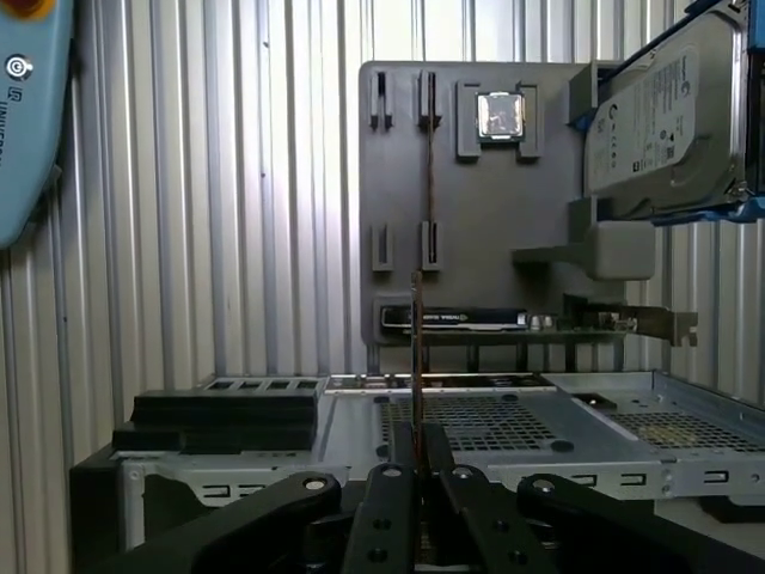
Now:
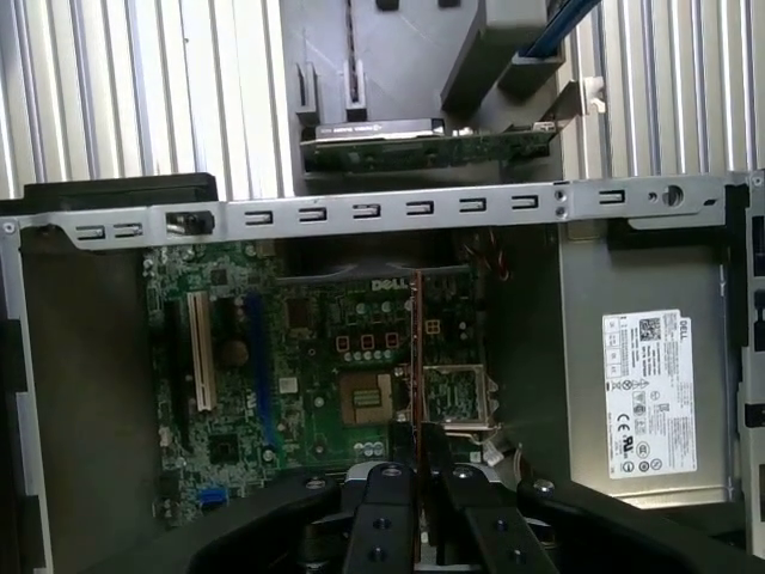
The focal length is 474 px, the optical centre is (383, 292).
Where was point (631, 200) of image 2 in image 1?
[734, 480]
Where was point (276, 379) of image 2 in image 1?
hidden
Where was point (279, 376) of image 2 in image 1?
hidden
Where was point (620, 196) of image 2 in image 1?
[724, 476]
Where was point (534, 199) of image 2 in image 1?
[643, 477]
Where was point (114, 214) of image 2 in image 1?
[239, 473]
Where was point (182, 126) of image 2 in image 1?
[256, 267]
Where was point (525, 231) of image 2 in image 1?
hidden
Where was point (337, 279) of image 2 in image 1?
hidden
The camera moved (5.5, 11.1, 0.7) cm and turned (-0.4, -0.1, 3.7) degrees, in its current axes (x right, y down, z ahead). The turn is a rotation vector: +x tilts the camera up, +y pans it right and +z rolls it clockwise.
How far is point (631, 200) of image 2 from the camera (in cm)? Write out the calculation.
Match in image 1: (734, 480)
Lens distortion: small
Without the rotation = (734, 480) rotated by (0.4, 0.1, -3.7) degrees = (746, 453)
Disparity in y = 453 − 200 = 253 px
Pixels from centre = 453 − 292 = 161 px
Depth = (focal length × move down − pixels from centre × move ahead) / disparity = (474 × 11.1 − 161 × 0.7) / 253 = (5261.4 − 112.7) / 253 = 5148.7 / 253 = 20.4 cm
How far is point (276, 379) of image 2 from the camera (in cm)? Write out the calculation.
Match in image 1: hidden, so can't triangulate
Estimated depth ≈ 35.4 cm
